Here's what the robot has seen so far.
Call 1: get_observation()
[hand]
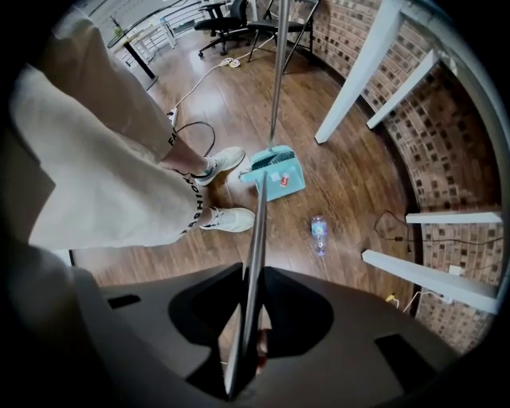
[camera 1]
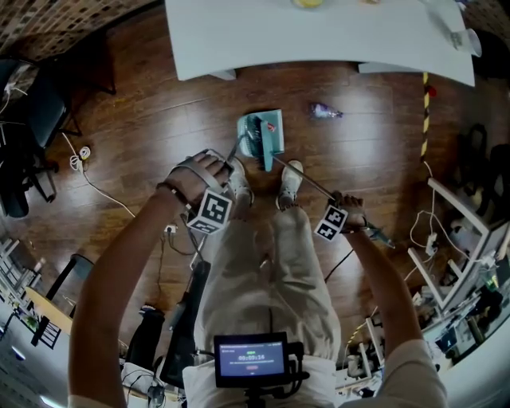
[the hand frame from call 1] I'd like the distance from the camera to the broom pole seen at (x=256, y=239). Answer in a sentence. From the lens, the broom pole seen at (x=256, y=239) is about 13.3 centimetres away.
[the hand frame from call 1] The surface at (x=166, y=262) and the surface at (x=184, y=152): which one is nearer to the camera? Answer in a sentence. For the surface at (x=166, y=262) versus the surface at (x=184, y=152), closer to the camera is the surface at (x=184, y=152).
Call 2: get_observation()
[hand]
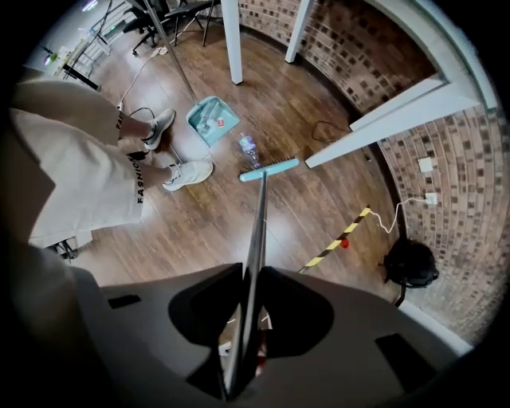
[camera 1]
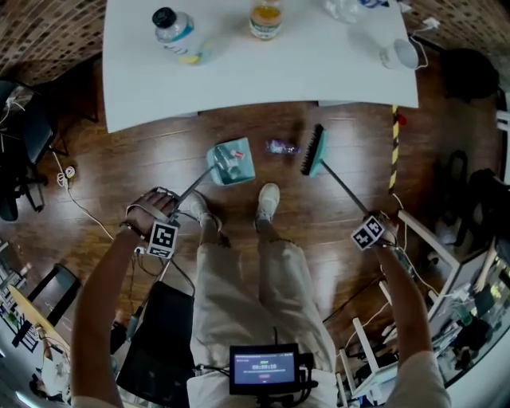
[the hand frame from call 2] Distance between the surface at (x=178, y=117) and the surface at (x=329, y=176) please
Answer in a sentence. The 3D distance between the surface at (x=178, y=117) and the surface at (x=329, y=176) comes to 101.5 centimetres.
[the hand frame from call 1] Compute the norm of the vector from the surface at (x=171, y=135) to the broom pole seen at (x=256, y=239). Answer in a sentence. The direct distance between the surface at (x=171, y=135) and the broom pole seen at (x=256, y=239) works out to 39.6 centimetres.
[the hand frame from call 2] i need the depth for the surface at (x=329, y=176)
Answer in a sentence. The image puts the surface at (x=329, y=176) at a depth of 65.4 centimetres.
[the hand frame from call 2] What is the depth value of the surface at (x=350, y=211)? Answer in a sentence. By my estimate, the surface at (x=350, y=211) is 67.3 centimetres from the camera.
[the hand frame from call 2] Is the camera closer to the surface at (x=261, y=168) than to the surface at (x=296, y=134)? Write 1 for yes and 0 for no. 1
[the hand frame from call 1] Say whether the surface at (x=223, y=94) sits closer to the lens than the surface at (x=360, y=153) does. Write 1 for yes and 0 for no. 0
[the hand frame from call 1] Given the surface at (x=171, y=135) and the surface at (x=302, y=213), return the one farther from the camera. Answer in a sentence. As for the surface at (x=171, y=135) and the surface at (x=302, y=213), the farther away is the surface at (x=302, y=213).
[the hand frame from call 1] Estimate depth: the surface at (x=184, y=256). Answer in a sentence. The z-distance from the camera to the surface at (x=184, y=256) is 59.8 centimetres.
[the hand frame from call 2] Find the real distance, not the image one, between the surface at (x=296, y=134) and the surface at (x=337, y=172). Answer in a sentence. A string stretched from the surface at (x=296, y=134) to the surface at (x=337, y=172) would measure 34.7 centimetres.
